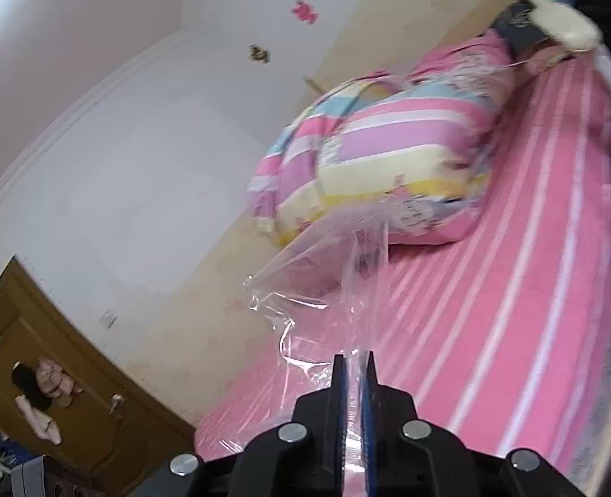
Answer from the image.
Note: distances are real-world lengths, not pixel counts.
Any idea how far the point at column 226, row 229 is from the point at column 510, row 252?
Around 1.8 metres, point to point.
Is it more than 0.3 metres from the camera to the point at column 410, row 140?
yes
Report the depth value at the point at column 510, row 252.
About 0.4 metres from the camera.
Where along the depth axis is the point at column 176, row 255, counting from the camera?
It's roughly 2.0 metres from the lens.
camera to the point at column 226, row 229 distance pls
Estimated at 2.1 metres.
